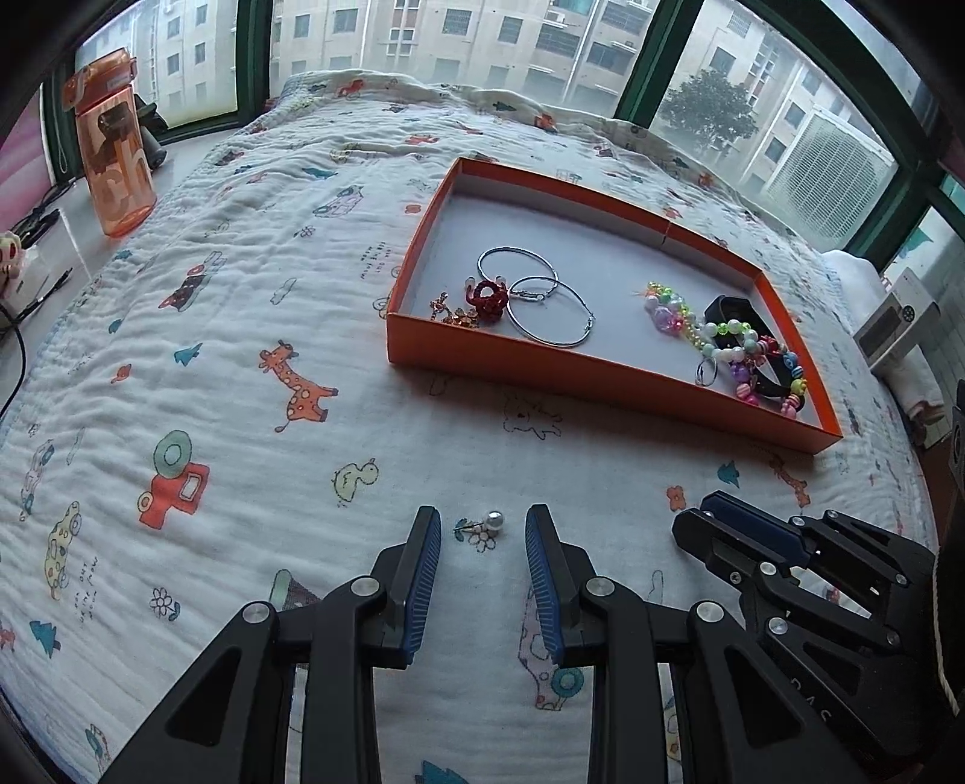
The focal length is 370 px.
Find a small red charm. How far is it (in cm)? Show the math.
Position in the image: (490, 306)
Edges: (466, 300), (507, 300)
Apparent size = 507 − 466 = 41 px
Real size ≈ 2.1 cm
Depth = focal length × real size ÷ apparent size = 370 × 2.1 ÷ 41 = 19.0 cm
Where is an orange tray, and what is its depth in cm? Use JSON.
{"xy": [511, 357], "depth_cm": 14.8}
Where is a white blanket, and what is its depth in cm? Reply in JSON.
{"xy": [279, 246], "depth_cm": 19.0}
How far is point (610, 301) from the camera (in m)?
0.21
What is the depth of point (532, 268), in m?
0.21
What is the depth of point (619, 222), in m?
0.26
